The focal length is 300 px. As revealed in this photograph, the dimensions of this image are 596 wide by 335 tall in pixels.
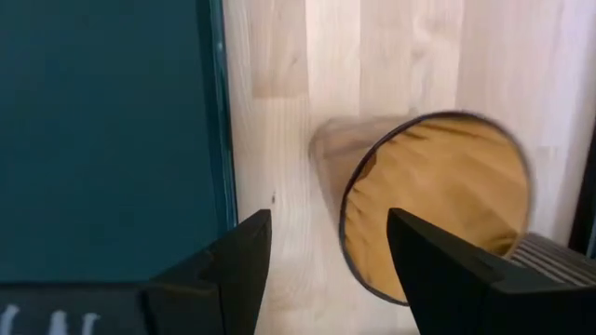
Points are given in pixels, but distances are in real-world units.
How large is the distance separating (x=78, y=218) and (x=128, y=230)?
41 millimetres

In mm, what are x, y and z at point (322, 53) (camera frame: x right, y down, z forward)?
(20, -97, 251)

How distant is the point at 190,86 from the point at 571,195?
39.9 cm

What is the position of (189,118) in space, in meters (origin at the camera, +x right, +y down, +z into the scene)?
(-0.089, -0.042, 0.247)

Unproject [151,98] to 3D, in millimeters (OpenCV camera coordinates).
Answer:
(-117, -57, 239)

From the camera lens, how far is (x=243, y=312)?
0.073 m

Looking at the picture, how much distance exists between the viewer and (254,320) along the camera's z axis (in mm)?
83

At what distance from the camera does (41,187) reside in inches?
9.65

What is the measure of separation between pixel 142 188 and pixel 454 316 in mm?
254

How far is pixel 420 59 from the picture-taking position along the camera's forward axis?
26.3 centimetres

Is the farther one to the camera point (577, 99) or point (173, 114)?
point (577, 99)

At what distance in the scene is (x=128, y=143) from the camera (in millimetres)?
246

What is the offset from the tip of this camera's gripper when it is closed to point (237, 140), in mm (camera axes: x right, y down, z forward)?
(-63, -43, 151)

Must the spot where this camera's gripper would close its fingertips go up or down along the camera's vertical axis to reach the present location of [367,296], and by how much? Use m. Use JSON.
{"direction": "down", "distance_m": 0.116}

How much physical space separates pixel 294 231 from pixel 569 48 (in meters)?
0.308

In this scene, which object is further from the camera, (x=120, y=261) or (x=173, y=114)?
(x=120, y=261)

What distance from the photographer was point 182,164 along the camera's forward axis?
0.256 metres

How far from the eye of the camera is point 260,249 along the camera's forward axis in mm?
86

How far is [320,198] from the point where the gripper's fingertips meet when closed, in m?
0.175

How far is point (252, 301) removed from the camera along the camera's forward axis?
8.1 centimetres

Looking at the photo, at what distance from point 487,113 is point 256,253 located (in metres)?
0.288

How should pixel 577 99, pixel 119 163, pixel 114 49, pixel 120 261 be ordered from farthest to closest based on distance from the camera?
pixel 577 99
pixel 120 261
pixel 119 163
pixel 114 49

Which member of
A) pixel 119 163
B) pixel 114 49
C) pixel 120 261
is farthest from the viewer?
pixel 120 261

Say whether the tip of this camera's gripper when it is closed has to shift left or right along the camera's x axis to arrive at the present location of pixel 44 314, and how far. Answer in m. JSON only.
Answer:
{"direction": "left", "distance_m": 0.042}

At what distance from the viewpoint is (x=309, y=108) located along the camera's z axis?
0.262m

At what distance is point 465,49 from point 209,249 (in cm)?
28.6

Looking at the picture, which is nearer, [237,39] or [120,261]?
[237,39]
